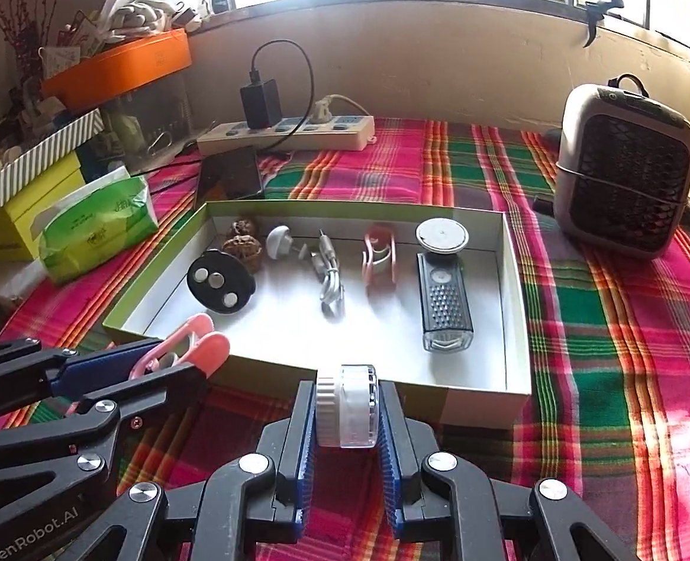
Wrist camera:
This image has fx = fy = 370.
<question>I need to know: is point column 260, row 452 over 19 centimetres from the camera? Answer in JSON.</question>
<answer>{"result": false}</answer>
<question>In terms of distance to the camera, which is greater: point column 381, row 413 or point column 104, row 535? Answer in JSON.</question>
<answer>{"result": "point column 381, row 413"}</answer>
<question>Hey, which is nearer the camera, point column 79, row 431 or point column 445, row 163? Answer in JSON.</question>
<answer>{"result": "point column 79, row 431"}</answer>
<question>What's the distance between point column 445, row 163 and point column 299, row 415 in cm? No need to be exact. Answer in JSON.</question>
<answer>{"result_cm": 36}</answer>
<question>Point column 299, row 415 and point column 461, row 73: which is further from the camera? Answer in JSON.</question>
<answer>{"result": "point column 461, row 73"}</answer>
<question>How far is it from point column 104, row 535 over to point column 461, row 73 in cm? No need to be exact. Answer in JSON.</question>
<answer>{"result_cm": 60}</answer>
